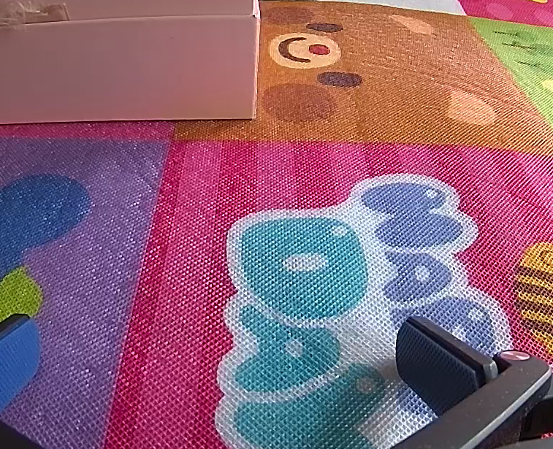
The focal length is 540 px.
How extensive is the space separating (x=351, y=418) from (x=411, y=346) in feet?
0.08

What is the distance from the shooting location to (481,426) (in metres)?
0.07

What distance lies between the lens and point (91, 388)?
139 millimetres

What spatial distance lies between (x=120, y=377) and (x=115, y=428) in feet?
0.05

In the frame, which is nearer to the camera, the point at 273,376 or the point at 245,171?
the point at 273,376

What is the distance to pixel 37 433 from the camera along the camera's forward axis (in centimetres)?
12.6

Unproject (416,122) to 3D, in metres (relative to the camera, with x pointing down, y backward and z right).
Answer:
(-0.048, -0.250, 0.067)

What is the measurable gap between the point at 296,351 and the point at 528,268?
0.09 metres

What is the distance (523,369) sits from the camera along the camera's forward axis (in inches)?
3.30

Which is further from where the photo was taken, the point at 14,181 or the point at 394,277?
the point at 14,181

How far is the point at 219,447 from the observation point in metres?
0.13

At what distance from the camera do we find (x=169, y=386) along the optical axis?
0.14m

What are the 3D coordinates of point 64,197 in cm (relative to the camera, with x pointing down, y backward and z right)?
(-1.0, -19.7, -8.1)

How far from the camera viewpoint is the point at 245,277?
0.572 feet

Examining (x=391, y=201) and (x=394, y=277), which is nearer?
(x=394, y=277)

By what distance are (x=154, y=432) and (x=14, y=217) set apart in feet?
0.34

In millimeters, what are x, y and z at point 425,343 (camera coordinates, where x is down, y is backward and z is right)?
(28, -123, 35)

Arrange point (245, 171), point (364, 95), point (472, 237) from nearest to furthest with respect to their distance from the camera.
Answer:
point (472, 237), point (245, 171), point (364, 95)

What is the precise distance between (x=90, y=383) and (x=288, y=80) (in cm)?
18.6

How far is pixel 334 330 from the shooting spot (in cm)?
16.1

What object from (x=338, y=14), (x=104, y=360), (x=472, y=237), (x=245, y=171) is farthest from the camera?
(x=338, y=14)

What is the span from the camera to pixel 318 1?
368mm

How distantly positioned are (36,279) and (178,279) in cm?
4.8
